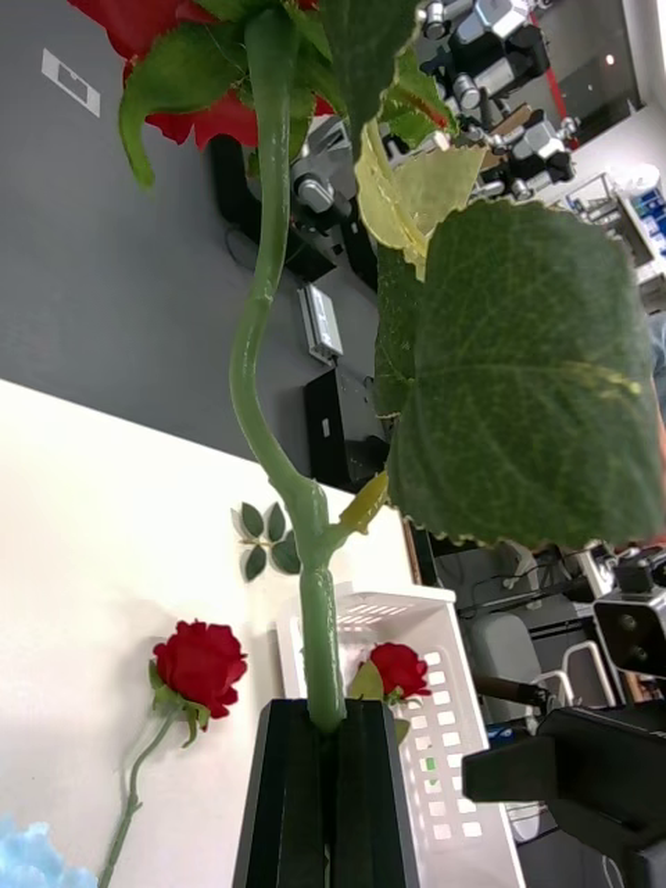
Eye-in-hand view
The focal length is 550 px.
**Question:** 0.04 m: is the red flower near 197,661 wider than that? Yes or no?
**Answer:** Yes.

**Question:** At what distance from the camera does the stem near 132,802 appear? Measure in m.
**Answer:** 0.415

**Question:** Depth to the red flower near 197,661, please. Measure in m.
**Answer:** 0.458

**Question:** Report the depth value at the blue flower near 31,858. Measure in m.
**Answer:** 0.275

